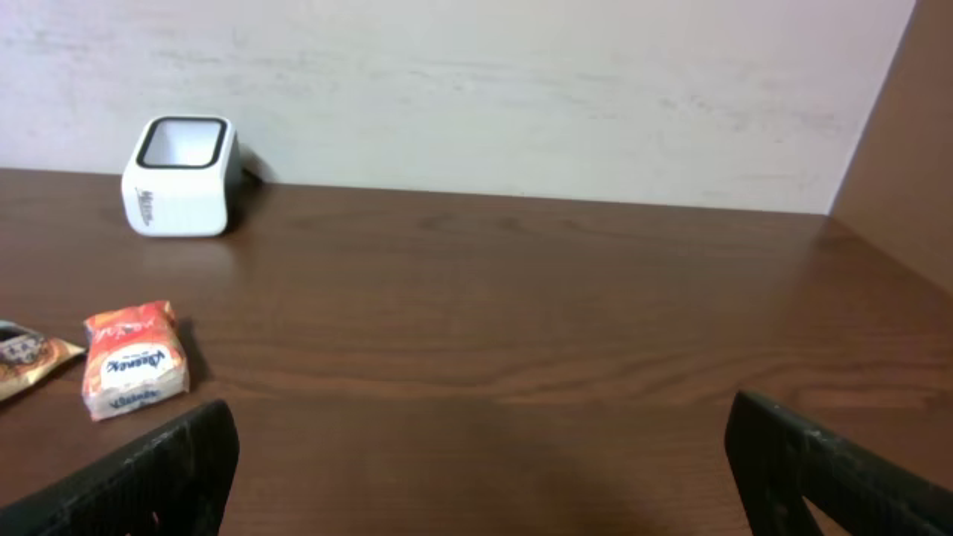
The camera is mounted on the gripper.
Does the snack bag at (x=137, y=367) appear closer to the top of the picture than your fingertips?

Yes.

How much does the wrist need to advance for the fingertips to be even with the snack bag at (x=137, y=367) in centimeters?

About 15.7 cm.

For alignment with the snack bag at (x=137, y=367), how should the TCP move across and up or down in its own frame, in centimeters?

Move the gripper 19.7 cm left and 9.9 cm down.

